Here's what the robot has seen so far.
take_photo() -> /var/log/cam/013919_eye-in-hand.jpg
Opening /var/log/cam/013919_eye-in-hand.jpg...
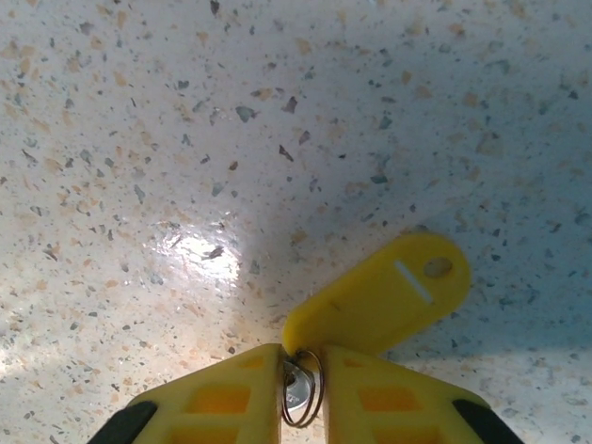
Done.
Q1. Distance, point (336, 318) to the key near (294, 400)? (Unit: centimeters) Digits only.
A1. 2.7

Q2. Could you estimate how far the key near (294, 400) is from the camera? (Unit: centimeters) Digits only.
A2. 9.6

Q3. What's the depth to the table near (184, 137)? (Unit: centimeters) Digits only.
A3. 8.3

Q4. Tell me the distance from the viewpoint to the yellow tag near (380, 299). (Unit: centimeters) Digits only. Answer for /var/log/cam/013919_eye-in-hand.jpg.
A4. 8.4

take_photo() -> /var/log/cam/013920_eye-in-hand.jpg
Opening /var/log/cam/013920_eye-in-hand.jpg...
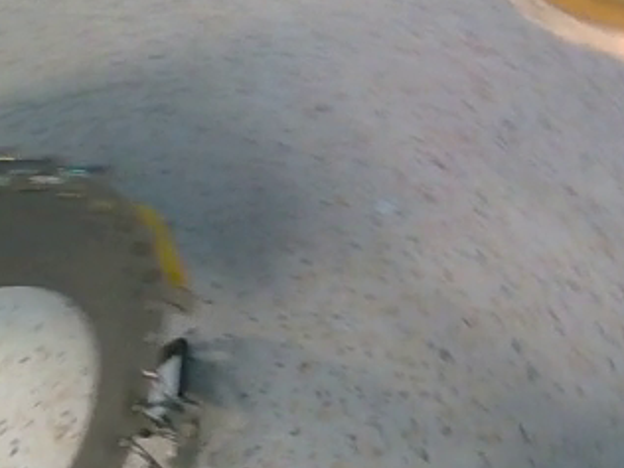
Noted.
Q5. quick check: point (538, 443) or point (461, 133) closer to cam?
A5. point (538, 443)

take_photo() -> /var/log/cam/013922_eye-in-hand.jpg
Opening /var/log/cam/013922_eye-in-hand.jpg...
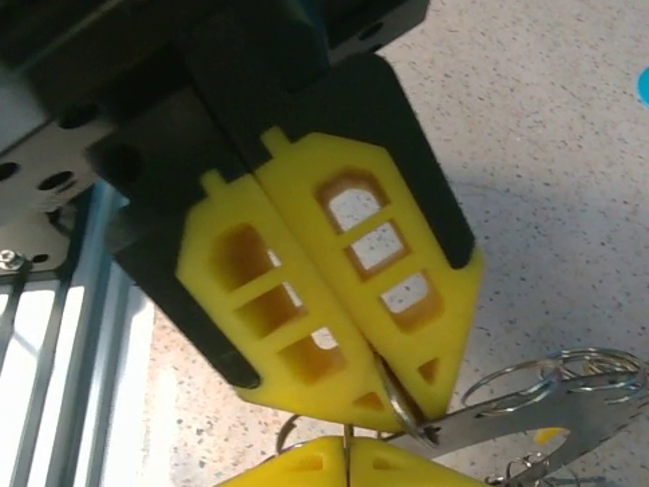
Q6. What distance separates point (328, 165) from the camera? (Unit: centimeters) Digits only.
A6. 8.4

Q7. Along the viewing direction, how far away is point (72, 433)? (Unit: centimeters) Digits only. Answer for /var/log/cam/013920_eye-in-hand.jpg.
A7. 28.0

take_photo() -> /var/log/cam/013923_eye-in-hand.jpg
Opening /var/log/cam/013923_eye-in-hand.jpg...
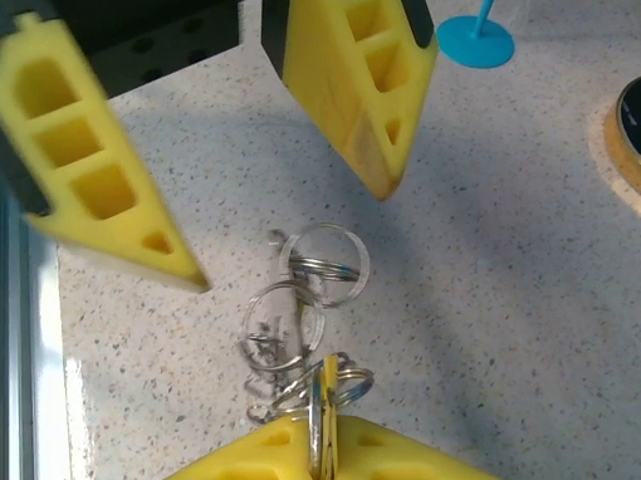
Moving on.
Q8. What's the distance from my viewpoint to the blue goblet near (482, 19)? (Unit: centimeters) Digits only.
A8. 45.1

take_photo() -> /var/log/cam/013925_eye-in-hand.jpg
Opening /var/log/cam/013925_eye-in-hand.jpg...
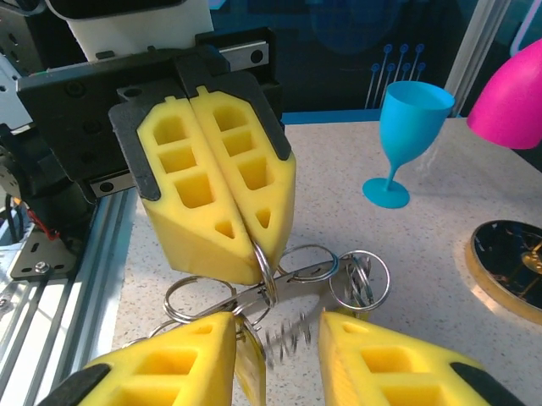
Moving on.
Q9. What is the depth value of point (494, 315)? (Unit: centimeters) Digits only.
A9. 37.5

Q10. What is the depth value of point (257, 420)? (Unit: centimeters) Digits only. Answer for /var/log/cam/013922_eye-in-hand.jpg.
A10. 26.9

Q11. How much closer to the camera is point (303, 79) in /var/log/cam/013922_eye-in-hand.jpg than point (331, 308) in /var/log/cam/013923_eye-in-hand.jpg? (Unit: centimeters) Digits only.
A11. 24.0

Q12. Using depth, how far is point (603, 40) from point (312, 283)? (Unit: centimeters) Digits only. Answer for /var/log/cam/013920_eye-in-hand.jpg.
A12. 19.0

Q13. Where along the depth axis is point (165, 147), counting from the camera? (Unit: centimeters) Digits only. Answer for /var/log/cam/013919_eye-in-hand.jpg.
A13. 8.4

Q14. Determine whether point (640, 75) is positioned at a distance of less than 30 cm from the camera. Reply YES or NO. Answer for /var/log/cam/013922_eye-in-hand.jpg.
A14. NO.

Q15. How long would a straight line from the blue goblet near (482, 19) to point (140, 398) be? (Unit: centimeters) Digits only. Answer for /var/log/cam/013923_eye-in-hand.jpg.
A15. 42.1

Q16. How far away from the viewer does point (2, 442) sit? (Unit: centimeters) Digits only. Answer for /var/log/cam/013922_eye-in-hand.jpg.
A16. 27.5

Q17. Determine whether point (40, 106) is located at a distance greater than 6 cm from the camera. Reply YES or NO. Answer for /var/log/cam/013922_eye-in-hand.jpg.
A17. YES.

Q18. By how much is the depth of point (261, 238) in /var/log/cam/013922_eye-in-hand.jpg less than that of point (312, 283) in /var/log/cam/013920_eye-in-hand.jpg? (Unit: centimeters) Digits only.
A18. 21.6

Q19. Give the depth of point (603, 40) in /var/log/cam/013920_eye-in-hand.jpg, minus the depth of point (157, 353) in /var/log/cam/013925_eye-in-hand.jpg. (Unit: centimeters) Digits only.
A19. 29.8

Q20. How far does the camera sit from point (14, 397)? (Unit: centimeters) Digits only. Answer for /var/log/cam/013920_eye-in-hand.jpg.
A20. 29.0

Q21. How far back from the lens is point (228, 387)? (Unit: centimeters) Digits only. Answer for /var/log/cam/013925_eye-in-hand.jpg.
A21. 8.1

